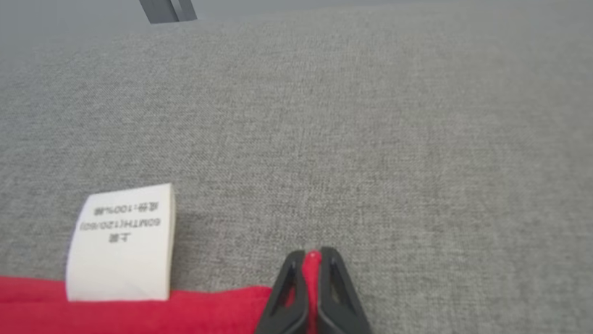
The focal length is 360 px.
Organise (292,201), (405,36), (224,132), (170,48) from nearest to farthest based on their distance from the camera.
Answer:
1. (292,201)
2. (224,132)
3. (405,36)
4. (170,48)

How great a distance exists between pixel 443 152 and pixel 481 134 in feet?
0.049

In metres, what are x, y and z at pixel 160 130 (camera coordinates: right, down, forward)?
(-0.052, -0.013, 0.142)

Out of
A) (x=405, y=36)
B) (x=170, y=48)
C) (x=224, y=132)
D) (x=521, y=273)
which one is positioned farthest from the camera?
(x=170, y=48)

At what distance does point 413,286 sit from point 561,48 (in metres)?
0.126

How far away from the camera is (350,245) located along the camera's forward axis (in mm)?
94

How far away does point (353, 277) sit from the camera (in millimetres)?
88

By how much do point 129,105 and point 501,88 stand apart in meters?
0.147

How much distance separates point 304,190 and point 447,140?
49mm

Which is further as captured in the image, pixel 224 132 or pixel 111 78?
pixel 111 78

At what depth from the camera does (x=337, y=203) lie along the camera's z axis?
0.105 metres

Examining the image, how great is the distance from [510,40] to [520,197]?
9.0 centimetres

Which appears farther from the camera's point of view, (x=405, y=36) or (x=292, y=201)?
(x=405, y=36)

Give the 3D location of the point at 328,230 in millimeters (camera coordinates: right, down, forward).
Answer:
(9, 18, 99)

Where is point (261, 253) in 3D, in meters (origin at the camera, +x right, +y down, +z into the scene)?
(-0.010, 0.024, 0.097)

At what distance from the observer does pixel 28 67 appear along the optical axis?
0.219 metres

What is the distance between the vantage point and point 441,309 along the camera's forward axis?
78mm

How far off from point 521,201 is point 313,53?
0.110 m

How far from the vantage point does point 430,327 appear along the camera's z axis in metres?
0.075

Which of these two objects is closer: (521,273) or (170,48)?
(521,273)

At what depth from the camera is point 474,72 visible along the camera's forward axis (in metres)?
0.142

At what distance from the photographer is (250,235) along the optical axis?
0.101m

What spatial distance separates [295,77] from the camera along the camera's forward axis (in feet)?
0.515
